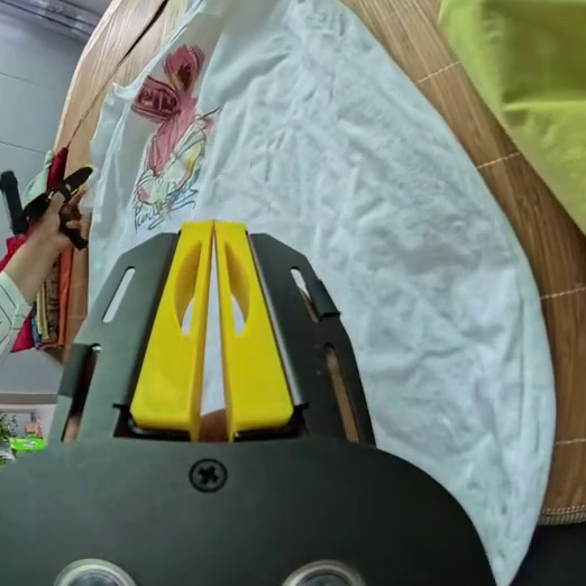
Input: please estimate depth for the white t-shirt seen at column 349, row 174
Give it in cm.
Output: 18.5 centimeters
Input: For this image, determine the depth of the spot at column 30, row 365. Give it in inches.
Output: 56.6 inches
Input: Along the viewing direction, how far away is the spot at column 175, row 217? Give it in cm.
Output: 30.7 centimeters
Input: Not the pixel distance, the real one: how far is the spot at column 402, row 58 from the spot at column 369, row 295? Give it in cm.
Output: 15.3 centimeters
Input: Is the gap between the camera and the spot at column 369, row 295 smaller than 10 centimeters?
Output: no
